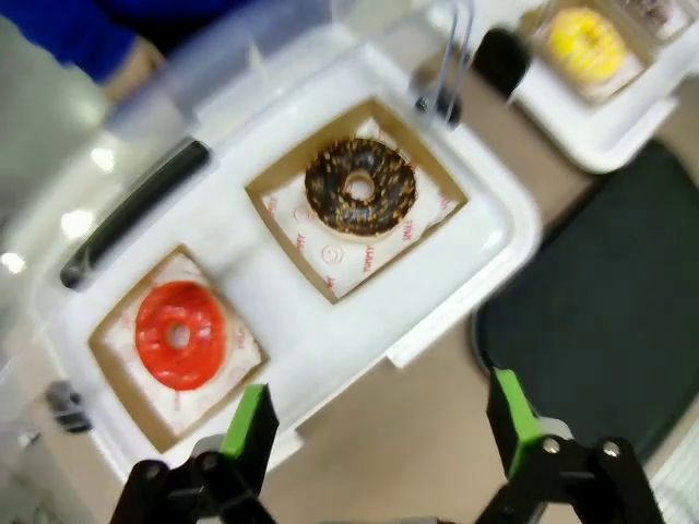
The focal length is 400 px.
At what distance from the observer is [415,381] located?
0.33m

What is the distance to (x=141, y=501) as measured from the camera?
76mm

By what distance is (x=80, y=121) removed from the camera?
147.2 centimetres

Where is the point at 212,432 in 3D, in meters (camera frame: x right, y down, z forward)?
(-0.125, 0.151, 0.326)

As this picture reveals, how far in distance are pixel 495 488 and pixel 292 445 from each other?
0.19 metres

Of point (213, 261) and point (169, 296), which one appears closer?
point (169, 296)

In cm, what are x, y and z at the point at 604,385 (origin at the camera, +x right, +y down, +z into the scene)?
(24.6, 11.4, 31.5)

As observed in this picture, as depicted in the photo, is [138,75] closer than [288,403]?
No

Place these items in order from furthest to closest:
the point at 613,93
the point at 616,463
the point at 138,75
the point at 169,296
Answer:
the point at 138,75
the point at 613,93
the point at 169,296
the point at 616,463

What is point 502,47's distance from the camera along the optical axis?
1.002 ft

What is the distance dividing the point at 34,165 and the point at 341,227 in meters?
1.92

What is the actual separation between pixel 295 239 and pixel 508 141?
0.748 ft

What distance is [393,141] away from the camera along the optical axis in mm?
344

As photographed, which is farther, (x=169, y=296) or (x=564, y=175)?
(x=564, y=175)

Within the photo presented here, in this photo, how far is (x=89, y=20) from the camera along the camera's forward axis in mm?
319

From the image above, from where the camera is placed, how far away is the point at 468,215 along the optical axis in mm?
339

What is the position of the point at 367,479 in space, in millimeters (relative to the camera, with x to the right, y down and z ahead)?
(16, 188, 317)

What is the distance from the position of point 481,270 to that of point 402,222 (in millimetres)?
78

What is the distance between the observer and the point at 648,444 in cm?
29.9

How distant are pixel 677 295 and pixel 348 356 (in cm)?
35.5

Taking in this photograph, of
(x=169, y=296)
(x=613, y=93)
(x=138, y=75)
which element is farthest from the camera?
(x=138, y=75)

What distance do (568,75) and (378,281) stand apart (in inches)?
11.55

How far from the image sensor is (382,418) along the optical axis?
32.6 centimetres
